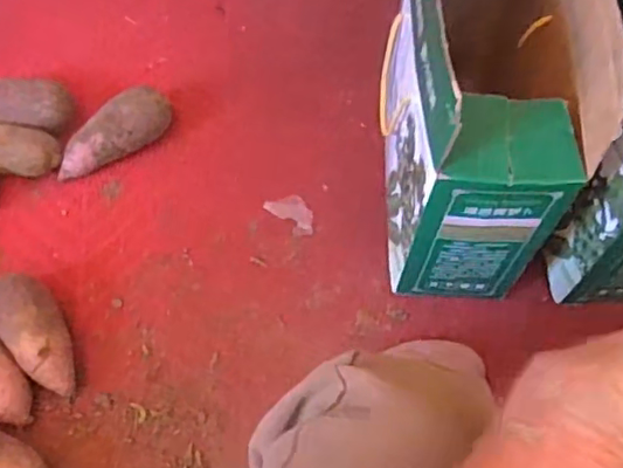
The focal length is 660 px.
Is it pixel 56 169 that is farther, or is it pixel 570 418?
pixel 56 169

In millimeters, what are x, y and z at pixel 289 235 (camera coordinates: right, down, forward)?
(-29, 2, 862)

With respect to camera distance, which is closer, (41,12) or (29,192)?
(29,192)

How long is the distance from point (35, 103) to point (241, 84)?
29.2 centimetres

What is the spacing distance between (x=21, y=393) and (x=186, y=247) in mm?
265

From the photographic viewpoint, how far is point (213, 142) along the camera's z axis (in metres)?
0.925

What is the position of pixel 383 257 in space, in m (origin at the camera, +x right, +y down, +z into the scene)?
(0.090, 0.030, 0.842)

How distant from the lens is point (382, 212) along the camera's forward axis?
0.865 metres

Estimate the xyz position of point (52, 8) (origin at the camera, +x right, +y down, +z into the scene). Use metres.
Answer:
(-0.408, -0.354, 1.015)

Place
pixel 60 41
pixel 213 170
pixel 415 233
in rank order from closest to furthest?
pixel 415 233, pixel 213 170, pixel 60 41

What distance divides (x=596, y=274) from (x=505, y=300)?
0.112 metres

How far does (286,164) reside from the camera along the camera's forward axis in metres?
0.910

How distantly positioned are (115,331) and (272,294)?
7.82 inches

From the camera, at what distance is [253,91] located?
3.184 feet

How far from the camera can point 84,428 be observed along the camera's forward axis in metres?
0.732

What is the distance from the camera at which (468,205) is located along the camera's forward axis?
2.082ft

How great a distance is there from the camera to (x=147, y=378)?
769mm

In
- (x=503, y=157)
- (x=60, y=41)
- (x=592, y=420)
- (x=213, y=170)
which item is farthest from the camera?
(x=60, y=41)

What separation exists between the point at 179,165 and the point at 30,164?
0.642 ft

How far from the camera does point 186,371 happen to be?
77.7 centimetres

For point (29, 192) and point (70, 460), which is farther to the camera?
point (29, 192)

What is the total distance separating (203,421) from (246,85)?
48.9 cm

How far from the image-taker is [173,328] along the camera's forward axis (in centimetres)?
80.0
